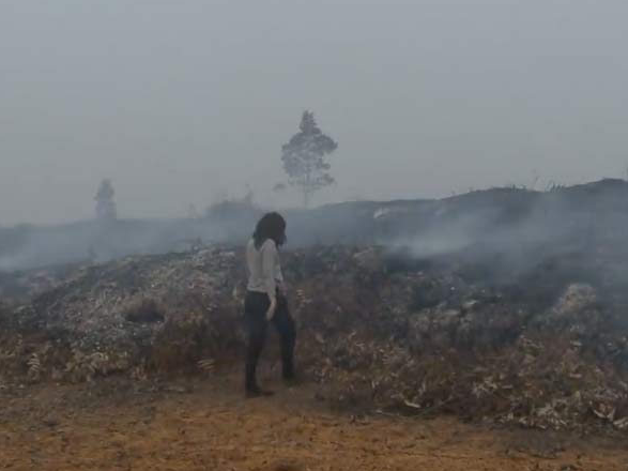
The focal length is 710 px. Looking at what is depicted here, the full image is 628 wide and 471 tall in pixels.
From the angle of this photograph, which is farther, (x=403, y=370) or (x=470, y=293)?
(x=470, y=293)

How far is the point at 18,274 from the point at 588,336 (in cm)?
1042

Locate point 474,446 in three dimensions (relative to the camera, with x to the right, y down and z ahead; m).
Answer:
(1.24, 1.62, 5.40)

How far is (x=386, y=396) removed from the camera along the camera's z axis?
662 cm

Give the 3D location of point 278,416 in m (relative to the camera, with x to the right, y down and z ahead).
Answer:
(-0.31, 1.61, 6.36)

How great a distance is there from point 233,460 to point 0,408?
326 centimetres

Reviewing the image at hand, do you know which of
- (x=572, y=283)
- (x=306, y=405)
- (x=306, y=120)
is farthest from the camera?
(x=306, y=120)

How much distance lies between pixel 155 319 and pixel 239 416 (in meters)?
3.45

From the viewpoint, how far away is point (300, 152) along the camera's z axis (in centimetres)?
3824

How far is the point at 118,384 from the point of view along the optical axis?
7821 millimetres

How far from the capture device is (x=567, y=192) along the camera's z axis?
11122mm

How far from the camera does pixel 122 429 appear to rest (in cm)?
629

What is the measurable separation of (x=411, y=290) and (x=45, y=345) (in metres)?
4.66

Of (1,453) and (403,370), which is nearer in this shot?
(1,453)

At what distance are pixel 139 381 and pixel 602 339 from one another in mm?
4916

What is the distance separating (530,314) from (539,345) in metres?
0.73

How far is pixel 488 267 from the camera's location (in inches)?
367

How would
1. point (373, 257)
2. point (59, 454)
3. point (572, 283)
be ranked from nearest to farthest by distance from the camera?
point (59, 454) → point (572, 283) → point (373, 257)

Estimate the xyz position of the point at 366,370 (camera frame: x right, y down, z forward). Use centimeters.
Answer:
(56, 142, 744)

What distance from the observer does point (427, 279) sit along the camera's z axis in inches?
361

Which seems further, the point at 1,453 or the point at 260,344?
the point at 260,344

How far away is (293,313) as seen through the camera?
9005 mm

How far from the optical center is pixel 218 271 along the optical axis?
10.7 m
